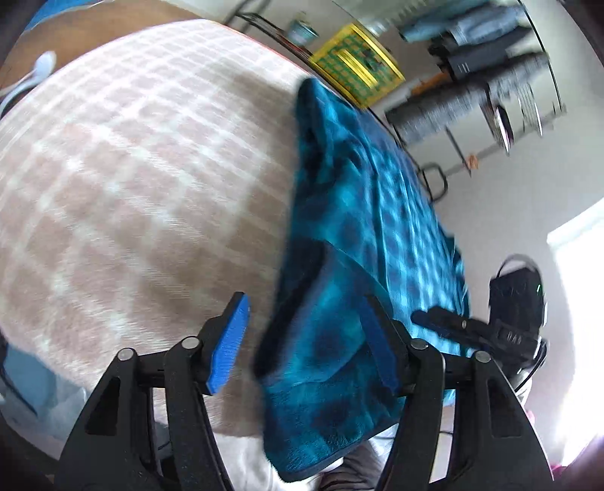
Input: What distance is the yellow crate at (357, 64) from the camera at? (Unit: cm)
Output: 76.3 cm
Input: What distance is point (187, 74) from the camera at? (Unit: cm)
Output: 20.9 cm
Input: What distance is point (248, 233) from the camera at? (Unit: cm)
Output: 18.3 cm
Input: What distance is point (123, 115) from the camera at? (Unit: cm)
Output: 14.1 cm
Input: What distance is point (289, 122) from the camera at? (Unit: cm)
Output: 29.1 cm
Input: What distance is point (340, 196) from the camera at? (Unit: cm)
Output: 22.7 cm
